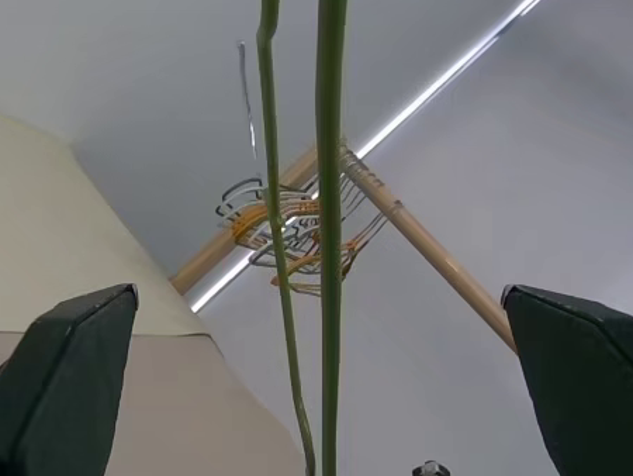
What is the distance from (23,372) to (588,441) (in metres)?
0.079

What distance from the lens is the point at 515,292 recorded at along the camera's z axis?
10.9 cm

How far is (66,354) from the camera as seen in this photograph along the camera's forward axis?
0.069m

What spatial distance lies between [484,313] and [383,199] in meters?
0.207

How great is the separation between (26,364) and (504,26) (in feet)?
4.624

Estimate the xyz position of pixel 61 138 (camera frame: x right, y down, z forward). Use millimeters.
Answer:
(-359, -141, 758)

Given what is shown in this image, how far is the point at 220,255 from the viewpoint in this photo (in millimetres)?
783

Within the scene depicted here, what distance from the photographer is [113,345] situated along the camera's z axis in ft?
0.291

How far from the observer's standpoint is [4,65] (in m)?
0.611

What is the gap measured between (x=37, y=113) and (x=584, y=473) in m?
0.758

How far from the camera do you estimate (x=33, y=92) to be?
668 mm

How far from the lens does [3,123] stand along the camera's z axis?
66.8cm

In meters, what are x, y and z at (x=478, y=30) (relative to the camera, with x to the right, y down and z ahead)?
(0.354, -0.455, 1.274)

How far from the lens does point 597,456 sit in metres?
0.079

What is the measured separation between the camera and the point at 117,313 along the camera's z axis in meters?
0.093

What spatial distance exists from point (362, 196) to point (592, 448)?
737mm

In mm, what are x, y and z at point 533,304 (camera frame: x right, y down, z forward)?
(38, 12, 101)
